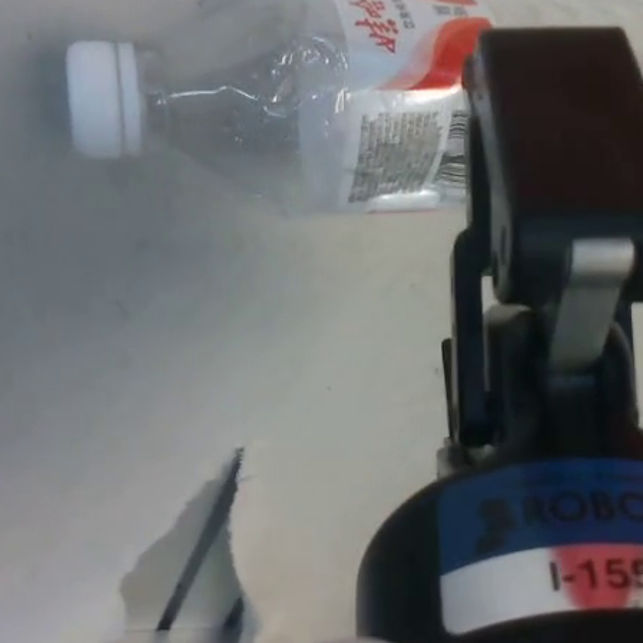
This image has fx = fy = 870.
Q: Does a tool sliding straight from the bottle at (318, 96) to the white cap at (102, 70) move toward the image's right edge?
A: No.
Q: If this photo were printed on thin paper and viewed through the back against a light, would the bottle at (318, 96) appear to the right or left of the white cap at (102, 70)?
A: Left.
